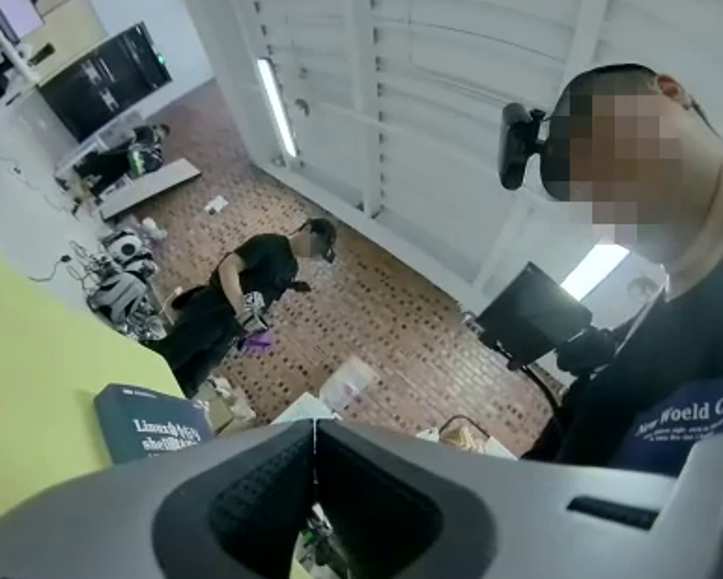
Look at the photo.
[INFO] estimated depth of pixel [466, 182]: 2.36 metres
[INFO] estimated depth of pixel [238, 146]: 4.38 metres
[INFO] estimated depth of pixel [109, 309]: 1.64 metres
